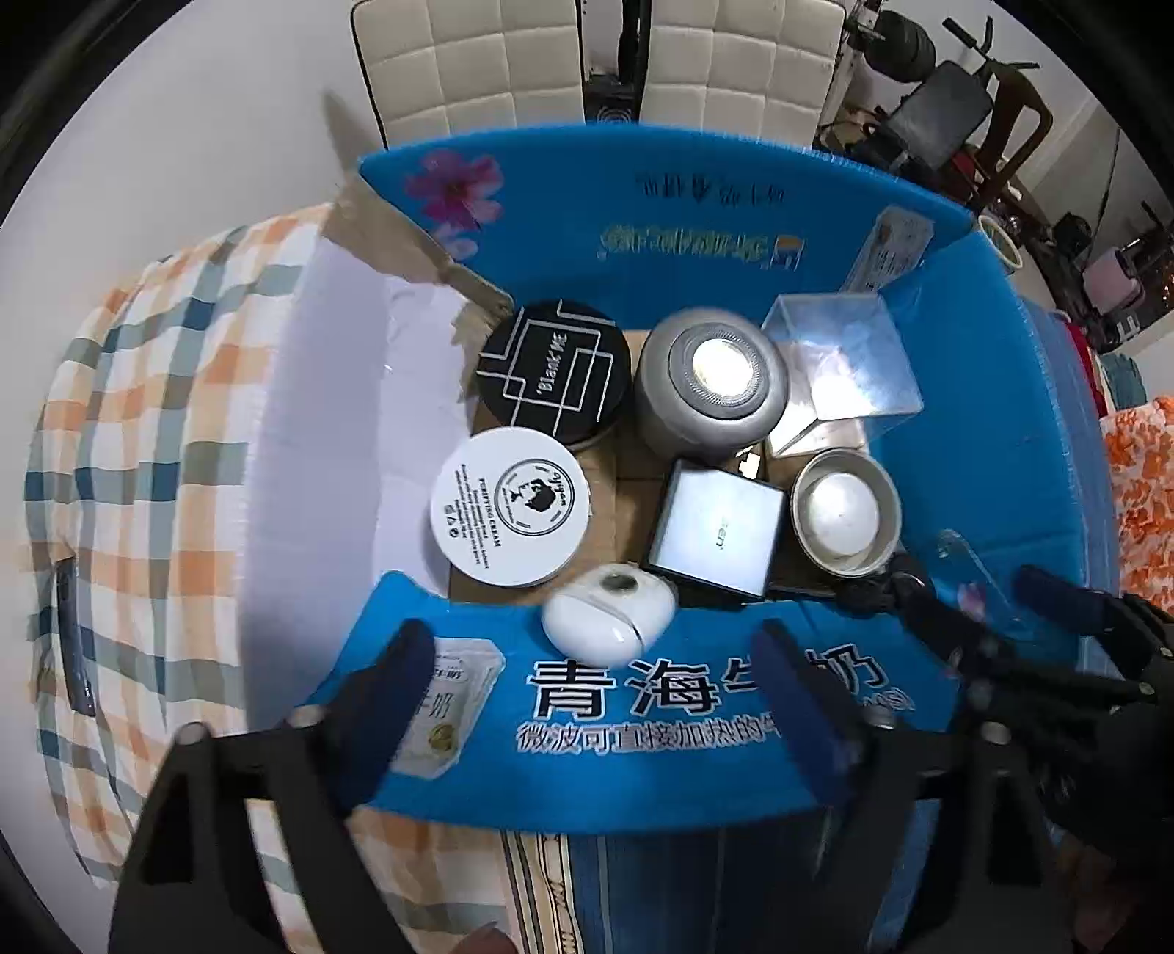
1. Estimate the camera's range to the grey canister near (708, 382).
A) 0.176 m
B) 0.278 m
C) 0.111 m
A
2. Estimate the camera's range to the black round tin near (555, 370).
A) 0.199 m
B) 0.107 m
A
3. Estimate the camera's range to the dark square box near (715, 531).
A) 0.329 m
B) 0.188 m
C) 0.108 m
B
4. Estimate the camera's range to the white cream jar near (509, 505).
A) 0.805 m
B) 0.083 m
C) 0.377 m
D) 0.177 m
D
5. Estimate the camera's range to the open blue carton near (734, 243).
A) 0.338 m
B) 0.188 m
B
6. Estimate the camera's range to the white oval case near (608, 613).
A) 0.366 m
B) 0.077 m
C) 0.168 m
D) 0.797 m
C
